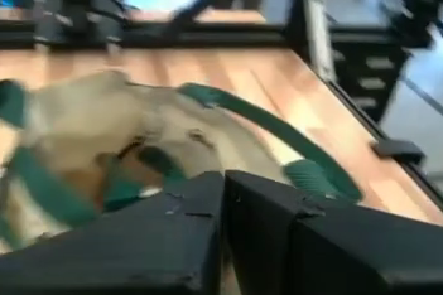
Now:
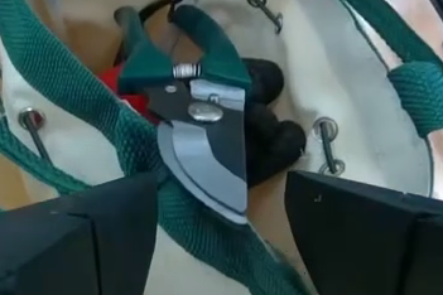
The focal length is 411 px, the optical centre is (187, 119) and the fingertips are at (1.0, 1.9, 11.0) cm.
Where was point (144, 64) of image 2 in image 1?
[121, 190]
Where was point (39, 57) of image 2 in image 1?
[50, 193]
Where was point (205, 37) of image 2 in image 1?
[164, 166]
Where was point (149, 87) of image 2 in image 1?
[126, 204]
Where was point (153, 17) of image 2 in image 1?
[125, 157]
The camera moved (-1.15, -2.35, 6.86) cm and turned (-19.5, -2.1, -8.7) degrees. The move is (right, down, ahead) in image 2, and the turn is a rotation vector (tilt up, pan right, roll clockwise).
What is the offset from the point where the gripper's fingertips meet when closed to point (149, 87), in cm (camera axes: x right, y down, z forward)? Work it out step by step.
Same point in image 1: (126, 204)
Lens distortion: small
Corrected for the turn = (126, 204) rotated by (19.5, 2.1, 8.7) degrees = (140, 54)
Parallax in y = 54 − 87 = -33 px
Pixels from centre = 54 − 119 = -65 px
Depth = (focal length × move down − pixels from centre × move ahead) ÷ parallax = (411 × (-2.35) − (-65) × 6.86) ÷ (-33) = (-965.85 − (-445.9)) ÷ (-33) = -519.95 ÷ (-33) = 15.8 cm
Right of the camera = (x − centre x) × depth ÷ focal length = (149 − 187) × 15.8 ÷ 411 = -1.5 cm
Down from the camera = (y − centre y) × depth ÷ focal length = (87 − 119) × 15.8 ÷ 411 = -1.2 cm
Offset = (right, down, depth) − fingertips = (-1.5, -1.2, 15.8) − (1.0, 1.9, 11.0) = (-2.5, -3.1, 4.8) cm
Would the fingertips close on that exact spot? no
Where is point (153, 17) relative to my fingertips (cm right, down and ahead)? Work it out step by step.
Same point in image 1: (125, 157)
Lens distortion: small, but the shift is too small to rely on once the turn is undone
Depth by eye ≈ 21.0 cm
Right of the camera = (x − centre x) × depth ÷ focal length = (153 − 187) × 21.0 ÷ 411 = -1.7 cm
Down from the camera = (y − centre y) × depth ÷ focal length = (17 − 119) × 21.0 ÷ 411 = -5.2 cm
Offset = (right, down, depth) − fingertips = (-1.7, -5.2, 21.0) − (1.0, 1.9, 11.0) = (-2.7, -7.1, 10.0) cm
Would the fingertips close on that exact spot? no
